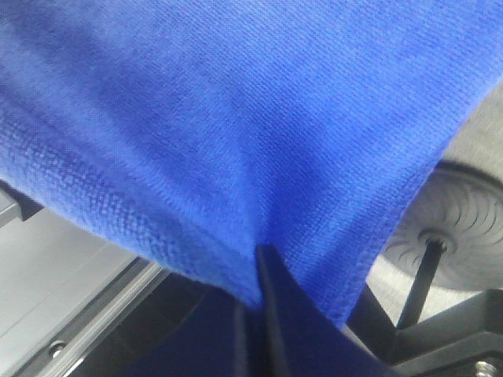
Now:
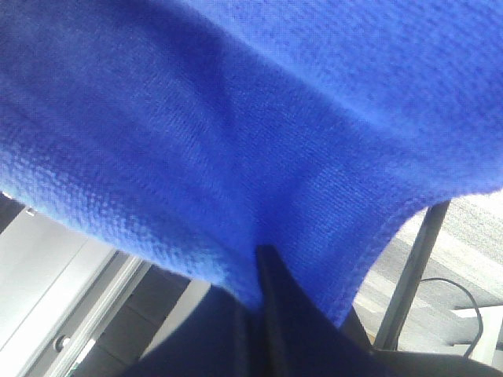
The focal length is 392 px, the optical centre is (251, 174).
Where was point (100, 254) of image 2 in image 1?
[112, 265]
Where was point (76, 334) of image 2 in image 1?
[71, 344]
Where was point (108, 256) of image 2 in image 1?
[119, 270]
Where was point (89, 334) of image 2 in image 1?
[83, 348]
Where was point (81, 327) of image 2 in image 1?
[78, 337]
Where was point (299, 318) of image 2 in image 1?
on the gripper
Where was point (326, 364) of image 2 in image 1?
on the gripper
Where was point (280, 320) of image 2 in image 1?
on the gripper
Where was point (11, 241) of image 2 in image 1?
[43, 227]
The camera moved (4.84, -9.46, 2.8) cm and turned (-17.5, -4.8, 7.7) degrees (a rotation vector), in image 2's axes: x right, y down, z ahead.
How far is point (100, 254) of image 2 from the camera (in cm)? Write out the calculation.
In image 1: (112, 265)
Lens distortion: small
Corrected for the turn = (112, 265) rotated by (17.5, 4.8, -7.7) degrees = (156, 158)
Shift in y = 158 - 254 = -96 px
Pixels from centre = 158 - 174 = -16 px
Depth = (focal length * move down - pixels from centre * move ahead) / shift = (392 * (-9.46) - (-16) * 2.8) / (-96) = (-3708.32 - (-44.8)) / (-96) = -3663.52 / (-96) = 38.2 cm
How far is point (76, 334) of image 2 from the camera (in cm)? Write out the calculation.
In image 1: (71, 344)
Lens distortion: small
Corrected for the turn = (71, 344) rotated by (17.5, 4.8, -7.7) degrees = (136, 230)
Shift in y = 230 - 334 = -104 px
Pixels from centre = 230 - 174 = 56 px
Depth = (focal length * move down - pixels from centre * move ahead) / shift = (392 * (-9.46) - 56 * 2.8) / (-104) = (-3708.32 - 156.8) / (-104) = -3865.12 / (-104) = 37.2 cm
